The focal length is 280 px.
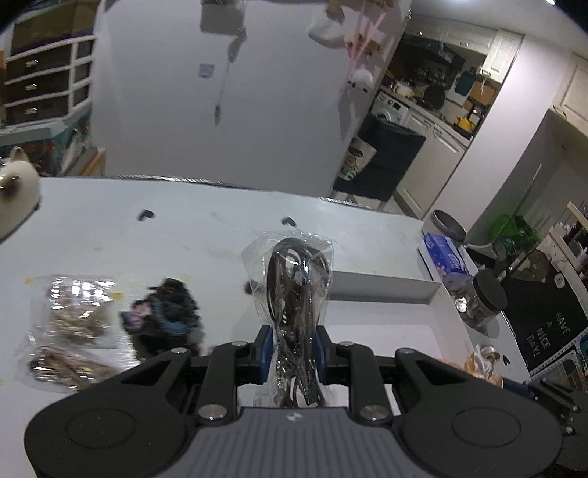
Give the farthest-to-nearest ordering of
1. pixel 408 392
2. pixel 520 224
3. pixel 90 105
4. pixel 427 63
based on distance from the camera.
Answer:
1. pixel 427 63
2. pixel 520 224
3. pixel 90 105
4. pixel 408 392

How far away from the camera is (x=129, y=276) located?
331 millimetres

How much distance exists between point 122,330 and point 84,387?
3.53 inches

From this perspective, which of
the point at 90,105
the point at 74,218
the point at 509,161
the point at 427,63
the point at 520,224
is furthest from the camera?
the point at 427,63

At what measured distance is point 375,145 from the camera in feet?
3.913

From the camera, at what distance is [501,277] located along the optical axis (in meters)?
1.448

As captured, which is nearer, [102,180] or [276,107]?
[102,180]

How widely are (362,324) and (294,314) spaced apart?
0.899 feet

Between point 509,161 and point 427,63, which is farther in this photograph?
point 427,63

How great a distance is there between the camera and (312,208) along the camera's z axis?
1.840 feet

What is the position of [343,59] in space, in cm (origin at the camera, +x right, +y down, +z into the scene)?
(19.2, -80.4, 81.7)

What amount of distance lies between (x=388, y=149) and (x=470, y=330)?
105.1 cm

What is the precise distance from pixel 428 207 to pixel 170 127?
6.357ft

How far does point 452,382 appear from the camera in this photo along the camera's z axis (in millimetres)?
73

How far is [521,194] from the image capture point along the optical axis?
1348 millimetres

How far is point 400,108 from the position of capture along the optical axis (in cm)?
224.9

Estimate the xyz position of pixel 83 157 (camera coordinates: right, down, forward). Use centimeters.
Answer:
(-84.3, -44.7, 79.0)

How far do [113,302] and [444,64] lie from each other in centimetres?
343.9

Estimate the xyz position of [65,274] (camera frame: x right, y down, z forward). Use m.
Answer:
(-0.321, 0.009, 0.286)

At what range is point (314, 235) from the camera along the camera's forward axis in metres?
0.504

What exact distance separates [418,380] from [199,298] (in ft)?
1.048

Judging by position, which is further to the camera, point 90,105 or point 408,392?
point 90,105

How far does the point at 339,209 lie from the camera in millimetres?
589
